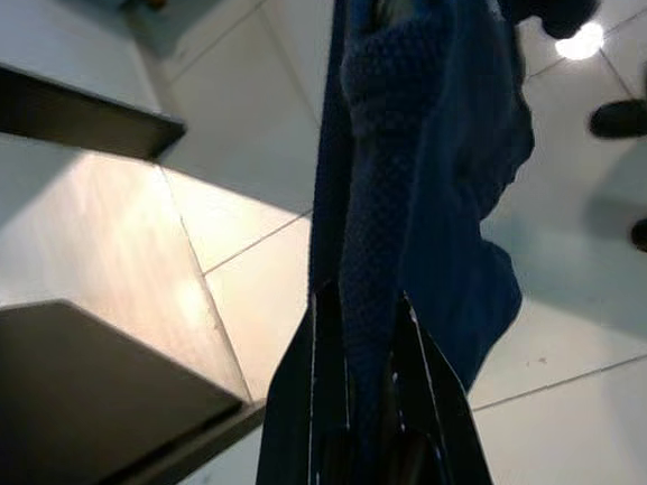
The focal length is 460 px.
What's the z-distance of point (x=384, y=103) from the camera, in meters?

0.068

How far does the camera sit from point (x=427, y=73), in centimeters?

6.8

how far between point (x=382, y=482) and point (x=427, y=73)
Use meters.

0.061

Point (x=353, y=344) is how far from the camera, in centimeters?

7.5

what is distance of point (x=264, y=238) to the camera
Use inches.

41.6

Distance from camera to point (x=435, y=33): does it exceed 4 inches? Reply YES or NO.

NO.

